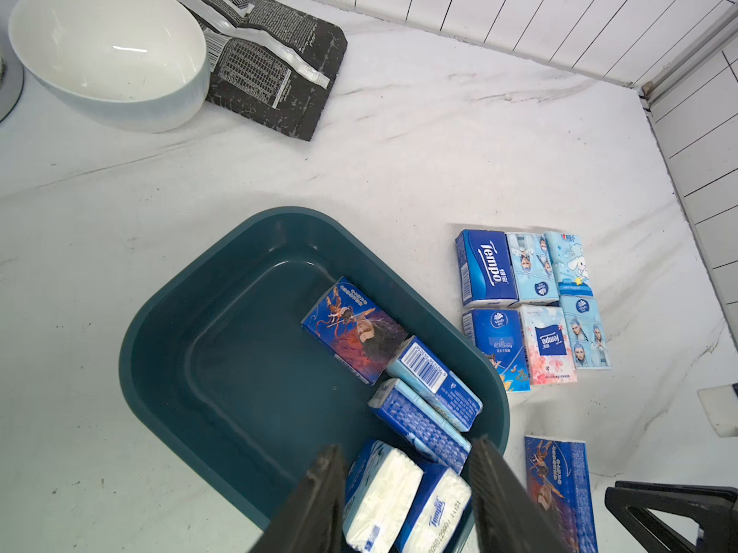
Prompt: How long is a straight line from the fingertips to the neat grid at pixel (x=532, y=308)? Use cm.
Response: 26.1 cm

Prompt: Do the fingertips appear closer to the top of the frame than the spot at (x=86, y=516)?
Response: yes

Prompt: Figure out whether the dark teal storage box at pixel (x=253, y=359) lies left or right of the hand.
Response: left

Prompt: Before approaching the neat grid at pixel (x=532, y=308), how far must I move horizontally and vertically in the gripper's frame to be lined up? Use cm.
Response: 13.6 cm right, then 8.1 cm down

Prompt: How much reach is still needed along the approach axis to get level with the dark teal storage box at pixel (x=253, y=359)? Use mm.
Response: 132 mm

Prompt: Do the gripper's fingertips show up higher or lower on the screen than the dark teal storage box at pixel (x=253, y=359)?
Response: lower

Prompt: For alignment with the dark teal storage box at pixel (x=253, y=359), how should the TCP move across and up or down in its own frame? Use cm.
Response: 11.6 cm left, then 7.8 cm down

